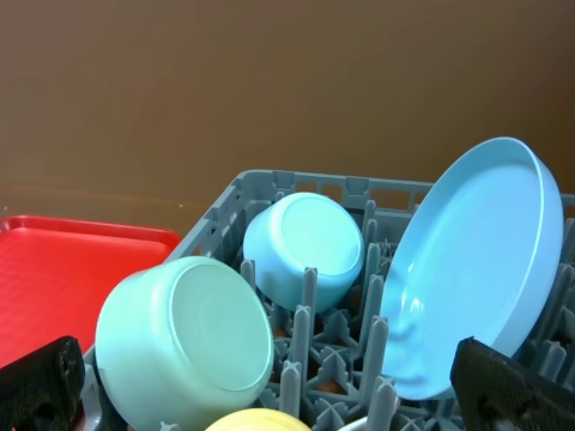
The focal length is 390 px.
Operator: How far into the scene is the spot at pixel column 345, row 223, counting from the camera (millimetres)? Answer in a sentence.
Robot: Judging by eye, the spot at pixel column 345, row 223 is 381 mm from the camera.
Operator: So how far away from us is the spot at pixel column 319, row 74 in this picture (millimetres)? Answer in a sentence.
Robot: The spot at pixel column 319, row 74 lies at roughly 553 mm from the camera.
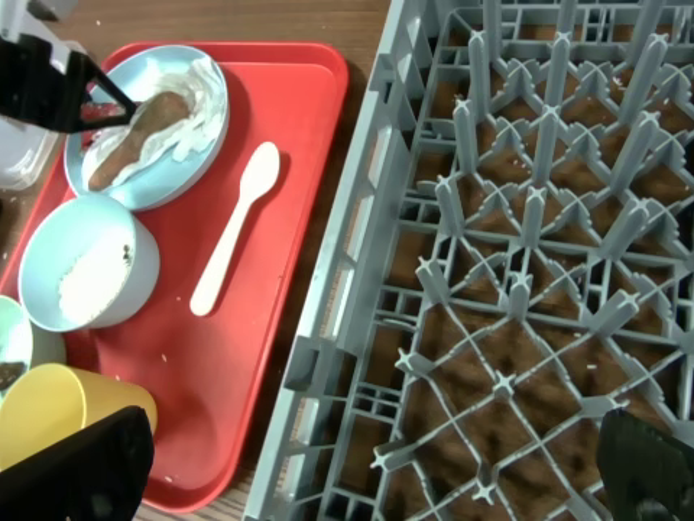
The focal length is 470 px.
Operator: How far into the scene is the spot at pixel column 687, row 272, counting from the camera (millimetres)? Answer in a sentence.
Robot: Judging by eye, the spot at pixel column 687, row 272 is 289 mm from the camera.
Operator: So how far away from us is the spot at pixel column 177, row 421 in this picture (millimetres)? Answer in a sentence.
Robot: The spot at pixel column 177, row 421 lies at roughly 379 mm from the camera.
